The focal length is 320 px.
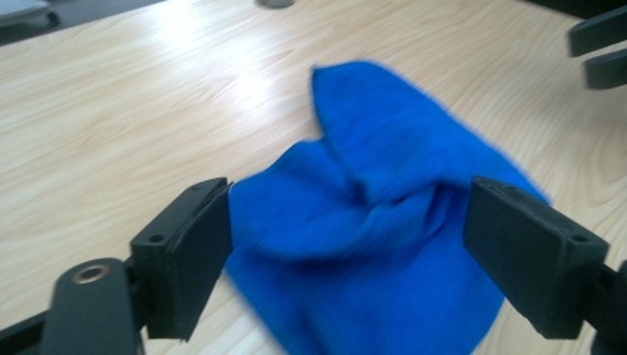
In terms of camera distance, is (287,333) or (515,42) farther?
(515,42)

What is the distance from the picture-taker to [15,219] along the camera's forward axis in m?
0.19

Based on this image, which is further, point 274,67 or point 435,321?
point 274,67

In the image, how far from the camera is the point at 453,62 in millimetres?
319

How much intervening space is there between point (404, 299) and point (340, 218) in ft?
0.17

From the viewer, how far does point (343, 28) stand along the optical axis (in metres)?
0.36

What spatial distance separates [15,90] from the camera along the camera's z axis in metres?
0.27

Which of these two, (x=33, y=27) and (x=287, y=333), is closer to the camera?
(x=287, y=333)

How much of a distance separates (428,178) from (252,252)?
10.4cm

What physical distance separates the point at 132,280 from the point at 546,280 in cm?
8.5

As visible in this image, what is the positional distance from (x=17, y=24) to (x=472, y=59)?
1.95 meters

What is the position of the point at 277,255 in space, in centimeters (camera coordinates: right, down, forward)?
(-1.9, 4.0, 16.6)

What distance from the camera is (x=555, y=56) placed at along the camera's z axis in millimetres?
337

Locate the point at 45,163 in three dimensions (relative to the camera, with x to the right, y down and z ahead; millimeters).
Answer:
(-183, -10, 217)

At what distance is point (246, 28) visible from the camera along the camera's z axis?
0.35 m

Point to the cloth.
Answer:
[377,215]

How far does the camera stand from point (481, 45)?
345 mm

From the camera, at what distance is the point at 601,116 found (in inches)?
10.84
